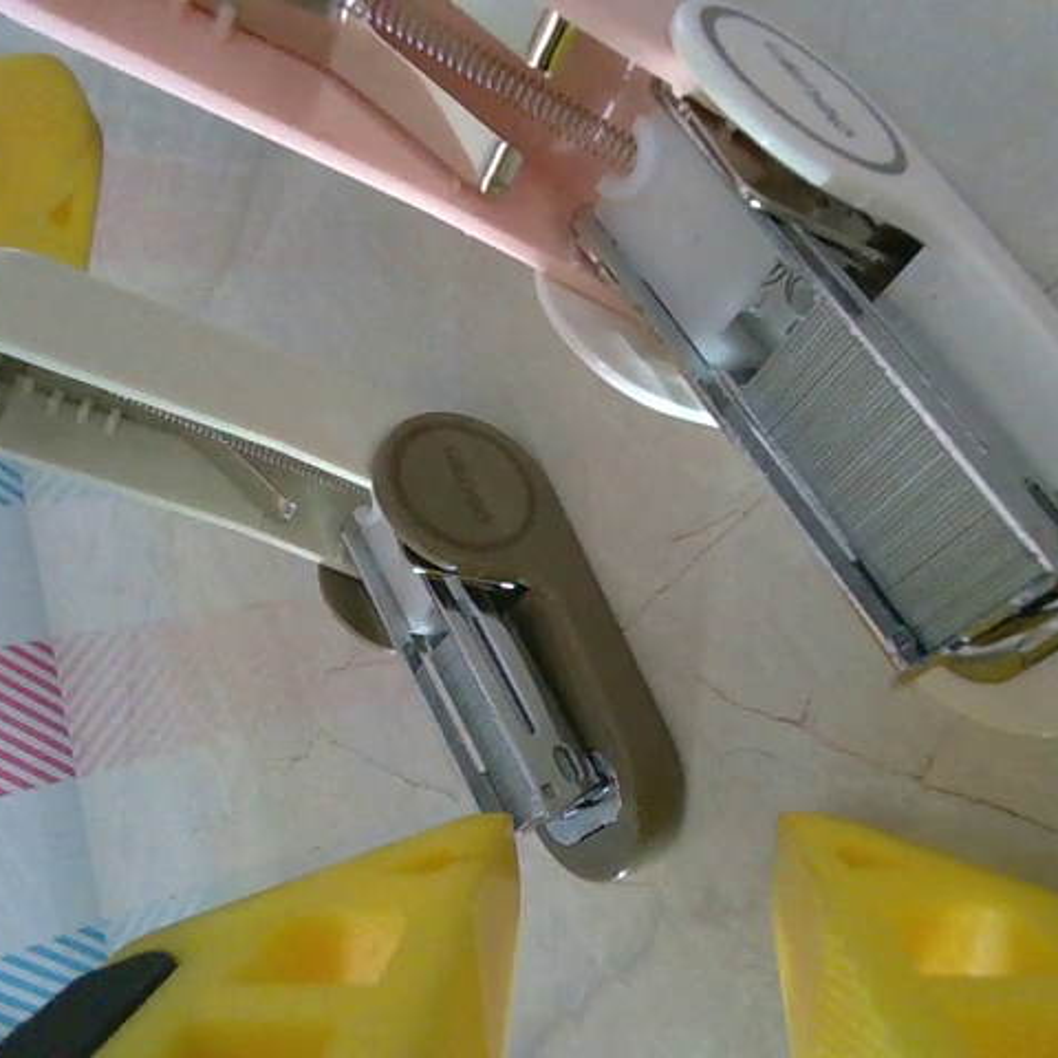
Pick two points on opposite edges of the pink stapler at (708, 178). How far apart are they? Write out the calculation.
True size ≈ 3.4 cm
Opposite edges: (578, 354), (805, 48)
Apparent size = √((805 - 578)² + (354 - 48)²) = 381 px
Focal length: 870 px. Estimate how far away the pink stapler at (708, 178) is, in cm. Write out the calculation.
Depth = focal length · true size / apparent size = 870 · 3.4 / 381 = 7.8 cm
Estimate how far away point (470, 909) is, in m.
0.07
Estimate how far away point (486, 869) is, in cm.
7.7
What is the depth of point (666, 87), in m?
0.07
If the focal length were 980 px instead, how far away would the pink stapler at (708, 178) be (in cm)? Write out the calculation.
Depth = focal length · true size / apparent size = 980 · 3.4 / 381 = 8.7 cm
